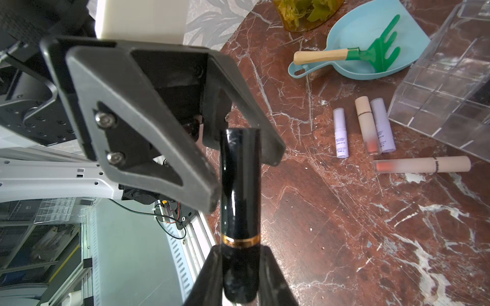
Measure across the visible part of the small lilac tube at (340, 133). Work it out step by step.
True size ≈ 8.5 cm
Endpoints: (338, 107), (343, 158)
Apparent size = √((343 - 338)² + (158 - 107)²) = 51 px
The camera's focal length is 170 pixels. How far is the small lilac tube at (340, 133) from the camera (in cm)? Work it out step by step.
Distance = focal length · true size / apparent size = 170 · 8.5 / 51 = 28.3 cm
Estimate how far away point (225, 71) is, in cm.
11.4
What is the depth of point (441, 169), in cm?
22.0
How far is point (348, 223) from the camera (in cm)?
26.6
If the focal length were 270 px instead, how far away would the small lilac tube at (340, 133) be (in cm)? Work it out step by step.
Distance = focal length · true size / apparent size = 270 · 8.5 / 51 = 45.0 cm
